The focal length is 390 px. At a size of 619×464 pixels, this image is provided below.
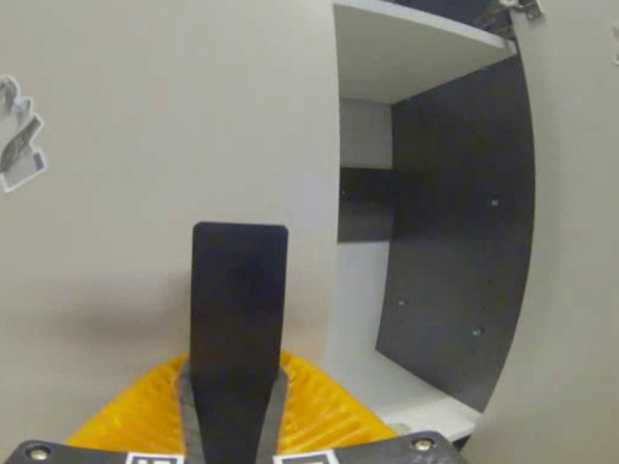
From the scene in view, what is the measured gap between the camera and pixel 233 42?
15.1cm

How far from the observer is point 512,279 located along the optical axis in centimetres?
35.1

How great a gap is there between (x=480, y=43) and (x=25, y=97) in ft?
1.25

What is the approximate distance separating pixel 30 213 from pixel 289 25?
0.15 meters

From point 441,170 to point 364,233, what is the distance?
156 millimetres

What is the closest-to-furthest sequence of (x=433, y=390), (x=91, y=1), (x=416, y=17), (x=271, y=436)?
(x=271, y=436) < (x=91, y=1) < (x=416, y=17) < (x=433, y=390)

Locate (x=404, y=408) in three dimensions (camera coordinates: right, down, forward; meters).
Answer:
(0.124, 0.241, 0.410)

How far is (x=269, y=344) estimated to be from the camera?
114 mm

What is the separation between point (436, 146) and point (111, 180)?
414 mm

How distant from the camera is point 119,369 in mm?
148

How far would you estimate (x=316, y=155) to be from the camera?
0.17 meters

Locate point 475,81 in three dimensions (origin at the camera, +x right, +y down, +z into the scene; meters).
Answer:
(0.198, -0.180, 0.379)

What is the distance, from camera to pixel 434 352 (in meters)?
0.46

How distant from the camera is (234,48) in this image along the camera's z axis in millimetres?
152

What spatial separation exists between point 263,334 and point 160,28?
0.15 metres

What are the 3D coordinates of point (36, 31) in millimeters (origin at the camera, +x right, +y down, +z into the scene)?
(-119, -99, 117)

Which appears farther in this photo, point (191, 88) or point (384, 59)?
point (384, 59)

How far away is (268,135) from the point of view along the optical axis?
0.16 meters

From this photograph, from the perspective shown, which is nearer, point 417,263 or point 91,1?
point 91,1

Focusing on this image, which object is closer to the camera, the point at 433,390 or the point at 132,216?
the point at 132,216

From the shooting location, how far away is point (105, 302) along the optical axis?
14.3cm

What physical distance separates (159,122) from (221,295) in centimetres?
8.8

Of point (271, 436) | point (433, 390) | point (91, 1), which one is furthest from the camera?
point (433, 390)
